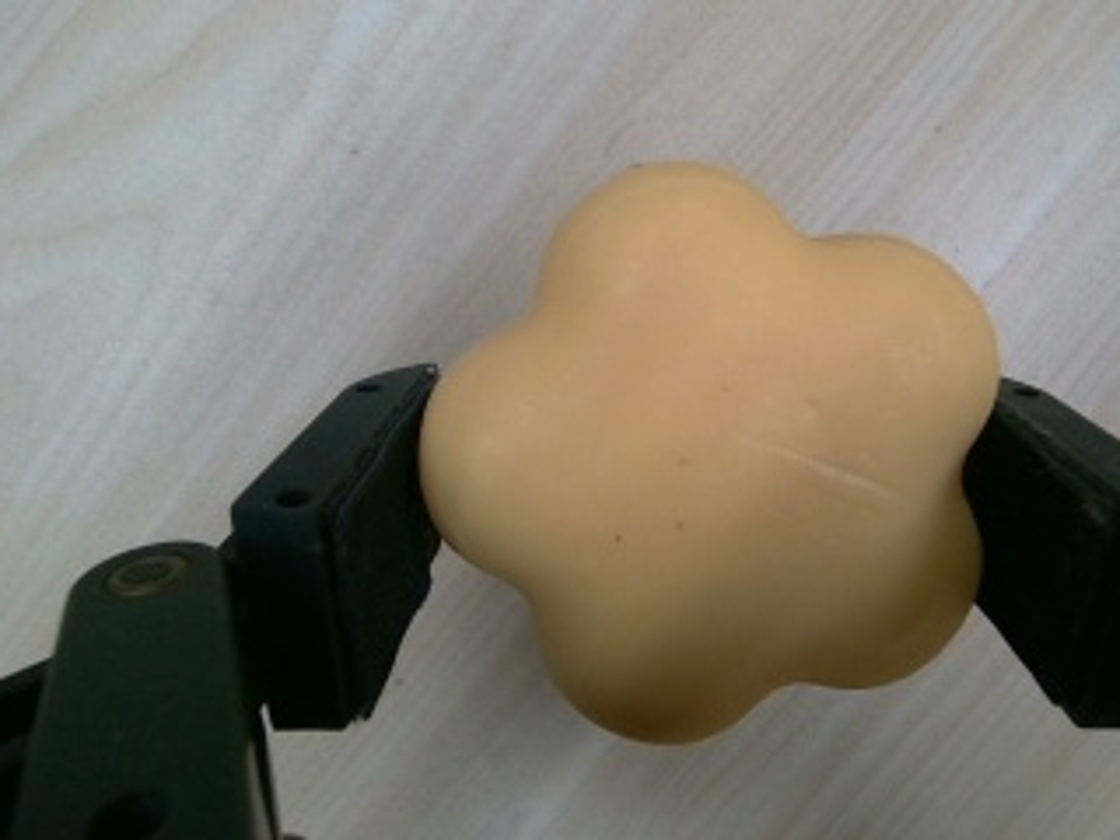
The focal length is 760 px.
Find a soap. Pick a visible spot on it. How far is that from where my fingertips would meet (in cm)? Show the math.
Where the fingertips would meet: pixel (708, 434), depth ~ 11.2 cm
Soap: pixel (698, 432), depth ~ 7.8 cm
Forward = object depth - fingertip depth = 7.8 - 11.2 = -3.4 cm
Right of the fingertips ~ -0.4 cm
Down from the fingertips ~ -0.1 cm
Total distance = sqrt(forward**2 + right**2 + down**2) = sqrt((-3.4)**2 + (-0.4)**2 + (-0.1)**2) = 3.4 cm
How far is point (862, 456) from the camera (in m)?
0.080
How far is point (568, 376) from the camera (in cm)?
7.9
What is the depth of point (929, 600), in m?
0.085
